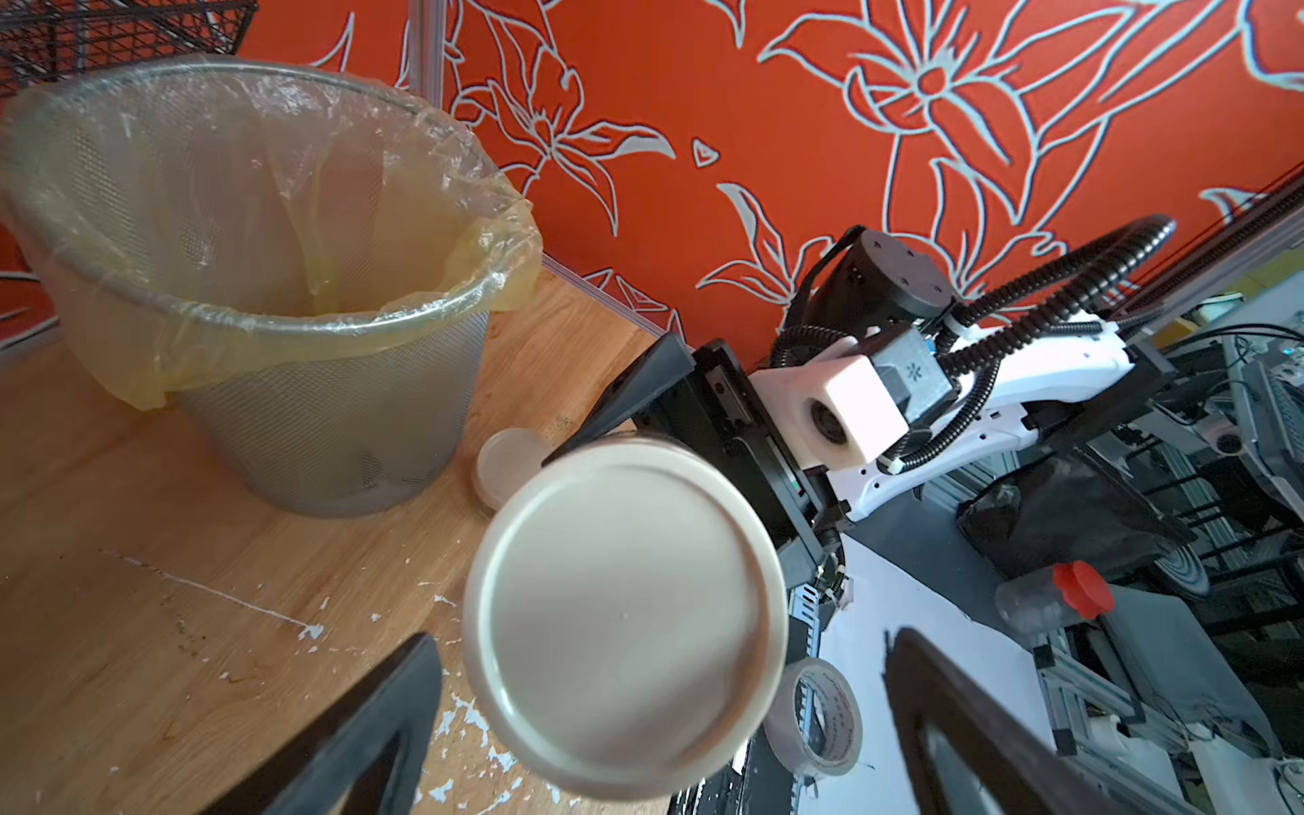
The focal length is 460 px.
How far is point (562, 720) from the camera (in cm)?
11.0
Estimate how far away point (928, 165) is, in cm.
57.7
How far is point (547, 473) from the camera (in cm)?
10.7
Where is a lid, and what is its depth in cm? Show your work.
Location: (627, 615)
Edge pixels: (552, 463), (697, 780)
Span in the image = sqrt((697 - 552)**2 + (780 - 463)**2) = 349 px
Actual span ~ 8.2 cm
Distance = focal length * actual span / span in the image = 460 * 8.2 / 349 = 10.8 cm
